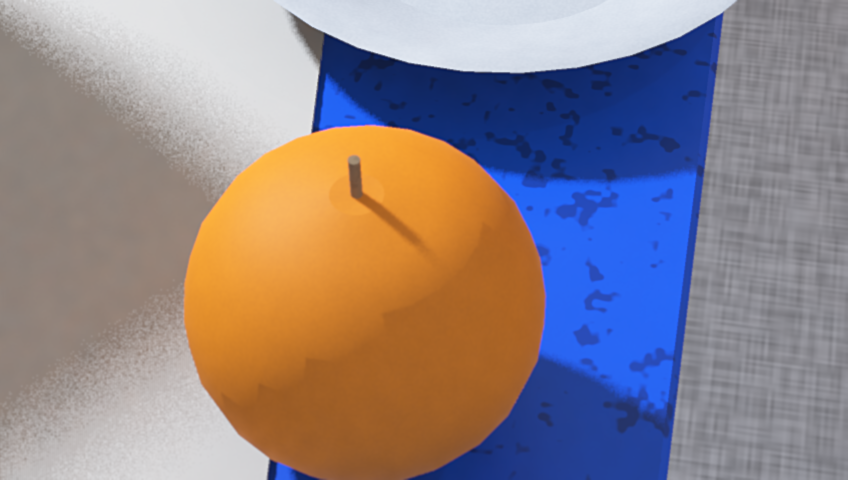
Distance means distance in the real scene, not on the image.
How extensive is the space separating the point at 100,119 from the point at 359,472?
0.15m

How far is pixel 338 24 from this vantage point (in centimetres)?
46.5

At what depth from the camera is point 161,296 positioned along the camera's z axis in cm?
43.5

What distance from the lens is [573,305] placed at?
43.3 centimetres

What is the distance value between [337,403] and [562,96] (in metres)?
0.15

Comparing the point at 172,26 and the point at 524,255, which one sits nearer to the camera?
the point at 524,255

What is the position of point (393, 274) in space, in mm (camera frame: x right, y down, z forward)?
(-6, 7, 352)

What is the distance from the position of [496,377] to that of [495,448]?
0.05 meters

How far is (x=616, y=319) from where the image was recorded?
430 millimetres

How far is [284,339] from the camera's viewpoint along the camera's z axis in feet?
1.16

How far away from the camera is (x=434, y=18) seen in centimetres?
48.8

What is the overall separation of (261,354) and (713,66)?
0.600ft

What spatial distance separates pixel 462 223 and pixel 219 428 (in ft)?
0.28

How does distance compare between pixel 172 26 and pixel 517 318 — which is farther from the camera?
pixel 172 26

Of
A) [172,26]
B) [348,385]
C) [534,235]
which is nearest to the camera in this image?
[348,385]

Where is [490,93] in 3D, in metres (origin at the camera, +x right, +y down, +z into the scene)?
(0.018, -0.039, 0.479)

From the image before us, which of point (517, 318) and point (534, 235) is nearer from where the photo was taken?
point (517, 318)

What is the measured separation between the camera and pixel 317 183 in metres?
0.36

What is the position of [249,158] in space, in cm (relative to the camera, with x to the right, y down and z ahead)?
(-4.5, -2.1, 46.4)

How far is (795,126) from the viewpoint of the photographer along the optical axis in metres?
1.63

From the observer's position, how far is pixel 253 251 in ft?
1.18

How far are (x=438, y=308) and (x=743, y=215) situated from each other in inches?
49.01

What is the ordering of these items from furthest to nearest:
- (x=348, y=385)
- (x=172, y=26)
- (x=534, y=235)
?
1. (x=172, y=26)
2. (x=534, y=235)
3. (x=348, y=385)
